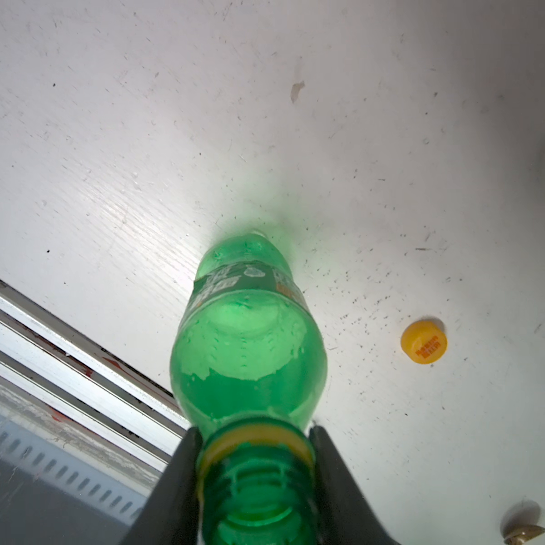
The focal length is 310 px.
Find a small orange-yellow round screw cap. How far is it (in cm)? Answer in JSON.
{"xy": [423, 341], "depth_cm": 22.6}
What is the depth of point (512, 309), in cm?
23.4
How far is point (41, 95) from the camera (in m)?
0.177
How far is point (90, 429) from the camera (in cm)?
25.6
